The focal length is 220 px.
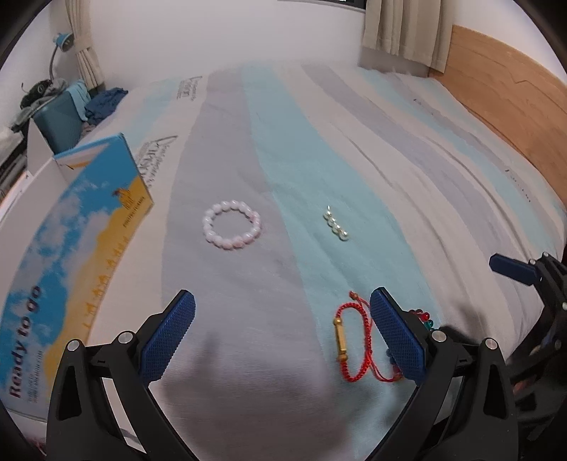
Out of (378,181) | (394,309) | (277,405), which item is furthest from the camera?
(378,181)

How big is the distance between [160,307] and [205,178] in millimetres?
206

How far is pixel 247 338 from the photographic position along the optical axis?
0.569 ft

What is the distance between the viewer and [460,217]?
0.872 feet

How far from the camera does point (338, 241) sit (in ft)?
0.79

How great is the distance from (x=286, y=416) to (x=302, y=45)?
1312 mm

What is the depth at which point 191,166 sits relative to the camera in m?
0.34

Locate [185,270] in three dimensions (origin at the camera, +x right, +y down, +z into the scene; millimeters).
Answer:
(-102, 40, 212)

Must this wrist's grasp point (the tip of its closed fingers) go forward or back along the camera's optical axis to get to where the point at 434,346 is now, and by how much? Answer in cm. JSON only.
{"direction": "back", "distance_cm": 7.4}

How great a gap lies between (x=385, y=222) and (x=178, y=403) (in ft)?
0.99

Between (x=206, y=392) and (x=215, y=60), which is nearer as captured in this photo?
(x=206, y=392)

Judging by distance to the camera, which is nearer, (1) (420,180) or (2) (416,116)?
(1) (420,180)

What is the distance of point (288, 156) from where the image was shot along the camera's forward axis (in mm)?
357

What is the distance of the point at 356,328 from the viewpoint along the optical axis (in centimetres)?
18.1

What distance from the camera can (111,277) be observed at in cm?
19.8

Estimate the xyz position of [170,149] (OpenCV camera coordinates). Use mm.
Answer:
(-237, -178, 396)

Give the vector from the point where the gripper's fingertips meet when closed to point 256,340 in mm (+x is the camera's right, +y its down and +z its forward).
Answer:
(-22, 59, 42)

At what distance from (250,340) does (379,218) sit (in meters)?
0.21

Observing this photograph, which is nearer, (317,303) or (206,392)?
(206,392)

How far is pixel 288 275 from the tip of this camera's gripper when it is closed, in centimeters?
8.4

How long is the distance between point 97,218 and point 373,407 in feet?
1.07

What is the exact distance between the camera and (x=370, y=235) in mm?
245

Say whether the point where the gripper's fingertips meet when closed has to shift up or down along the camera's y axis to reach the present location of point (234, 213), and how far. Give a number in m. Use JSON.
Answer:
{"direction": "up", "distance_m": 0.059}

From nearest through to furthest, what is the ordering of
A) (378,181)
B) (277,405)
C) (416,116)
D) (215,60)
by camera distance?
(277,405)
(378,181)
(416,116)
(215,60)

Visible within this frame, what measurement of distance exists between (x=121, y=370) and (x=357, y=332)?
18.6 cm

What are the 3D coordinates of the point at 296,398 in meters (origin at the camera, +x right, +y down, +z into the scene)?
(0.011, 0.135, 0.140)

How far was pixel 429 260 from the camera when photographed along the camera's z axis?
223 millimetres
